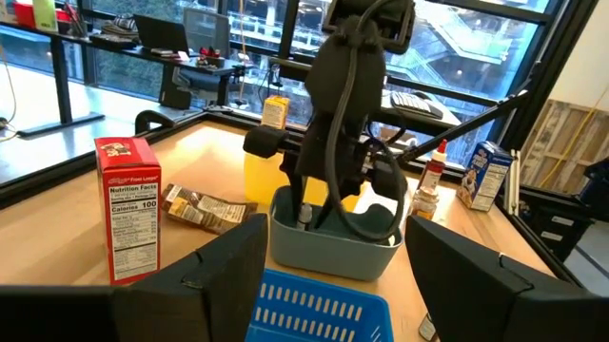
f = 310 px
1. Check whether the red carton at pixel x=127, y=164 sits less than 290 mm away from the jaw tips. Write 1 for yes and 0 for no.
1
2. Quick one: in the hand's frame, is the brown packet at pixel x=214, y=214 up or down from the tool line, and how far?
down by 133 mm
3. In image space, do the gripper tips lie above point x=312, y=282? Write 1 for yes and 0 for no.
1
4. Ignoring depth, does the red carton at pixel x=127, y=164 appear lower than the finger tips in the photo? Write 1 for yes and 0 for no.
0
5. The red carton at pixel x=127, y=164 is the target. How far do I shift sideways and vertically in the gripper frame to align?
left by 152 mm, down by 20 mm
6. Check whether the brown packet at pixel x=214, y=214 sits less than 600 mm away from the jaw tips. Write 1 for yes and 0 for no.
1
